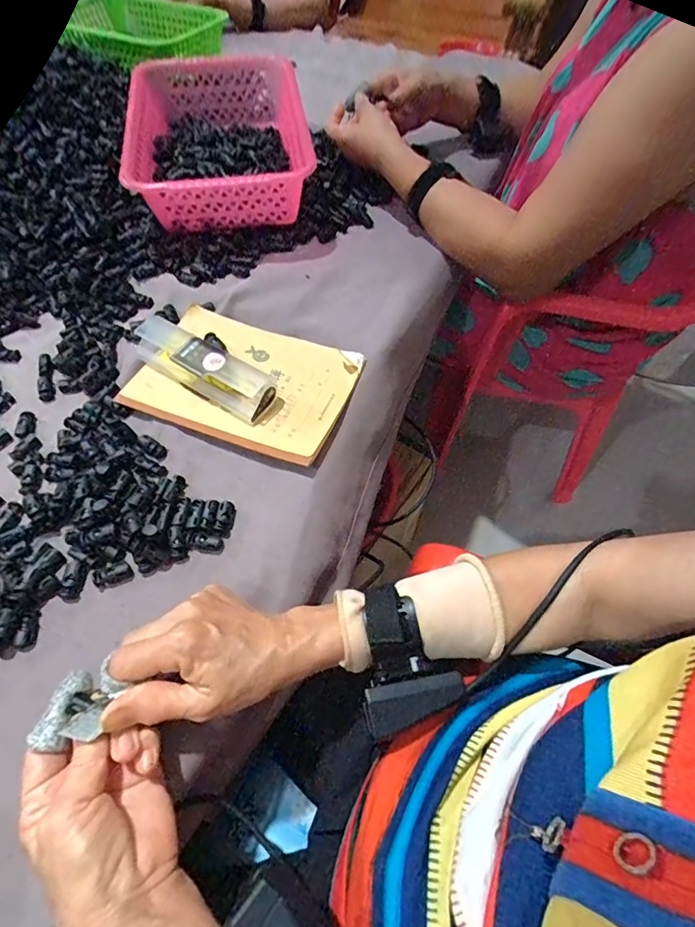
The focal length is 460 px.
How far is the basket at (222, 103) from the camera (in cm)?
60.7
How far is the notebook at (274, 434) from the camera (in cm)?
46.8
